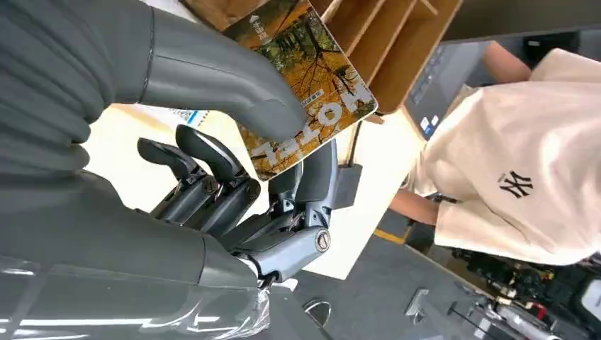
Out of the spot at 133,120 and the spot at 332,256, which one is the farther away? spot at 332,256
Estimate depth: the spot at 149,115. I need it in inches. 10.4
What's the distance between the spot at 133,120 and the spot at 332,256? I need it in inches. 17.5
